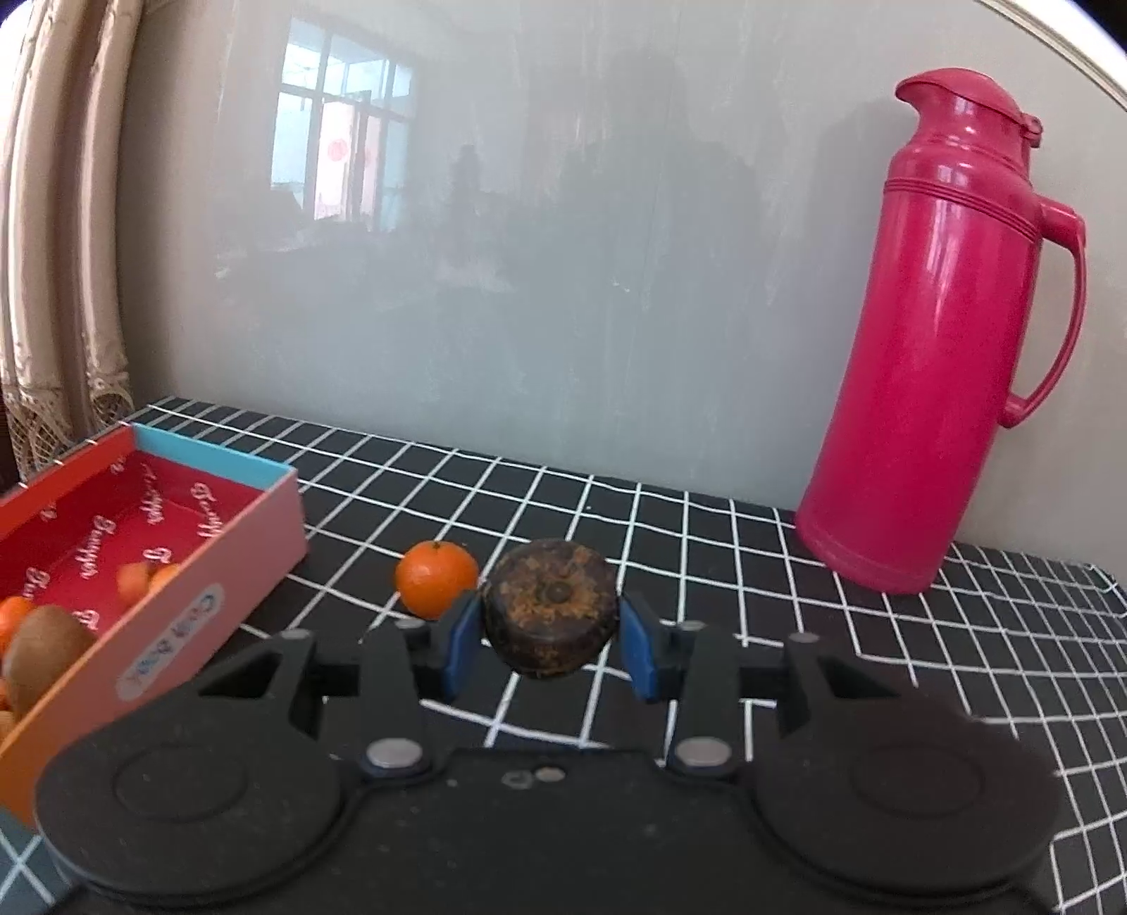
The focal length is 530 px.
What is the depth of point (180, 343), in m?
0.503
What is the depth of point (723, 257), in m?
0.368
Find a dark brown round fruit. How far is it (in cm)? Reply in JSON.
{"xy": [549, 602], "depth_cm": 12.8}
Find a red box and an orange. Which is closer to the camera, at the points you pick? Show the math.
Red box: pixel (139, 493), depth: about 30.4 cm
Orange: pixel (432, 573), depth: about 25.4 cm
Depths: 25.4 < 30.4
Answer: orange
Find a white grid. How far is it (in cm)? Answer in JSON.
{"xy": [956, 611], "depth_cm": 30.7}
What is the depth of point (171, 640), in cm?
18.1
